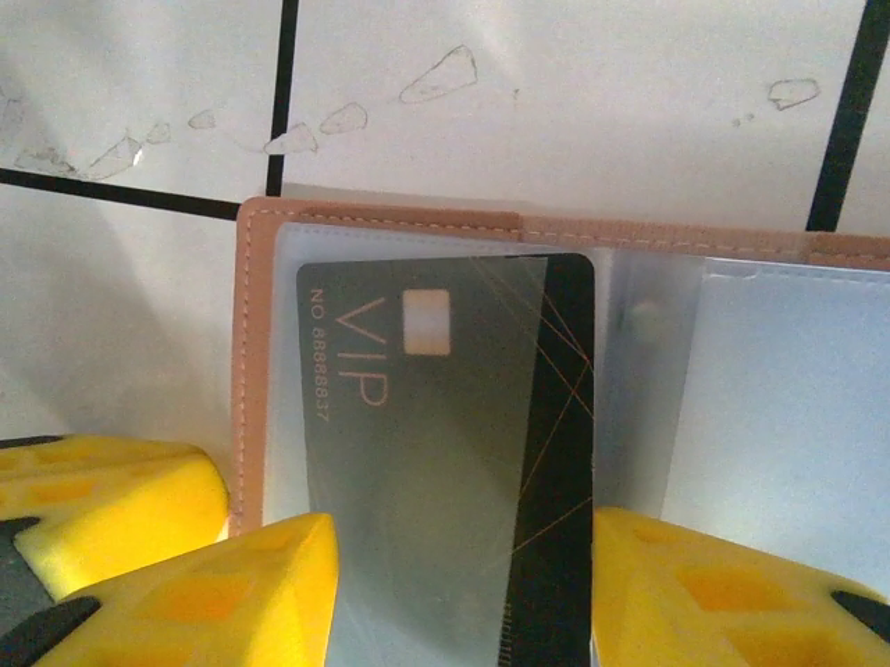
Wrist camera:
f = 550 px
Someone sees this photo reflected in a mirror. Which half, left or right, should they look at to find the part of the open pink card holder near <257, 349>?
right
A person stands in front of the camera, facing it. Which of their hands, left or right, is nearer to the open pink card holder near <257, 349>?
right
